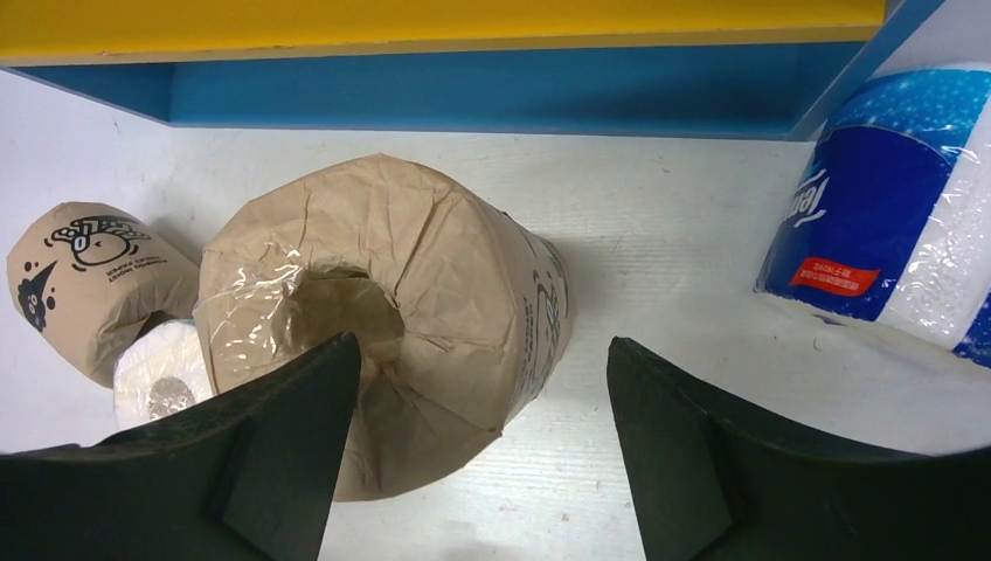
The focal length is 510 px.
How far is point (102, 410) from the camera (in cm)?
47.8
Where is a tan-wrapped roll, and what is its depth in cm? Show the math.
Pixel: (369, 251)
Opposite edges: (256, 199), (503, 427)
Span in pixels = sqrt((503 - 256)**2 + (427 - 199)**2) = 336 px
True span ~ 9.8 cm
Depth = focal length * true span / span in pixels = 510 * 9.8 / 336 = 14.9 cm
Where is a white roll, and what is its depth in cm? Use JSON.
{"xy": [159, 373], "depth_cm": 30.9}
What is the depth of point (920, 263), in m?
0.20
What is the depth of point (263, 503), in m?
0.09
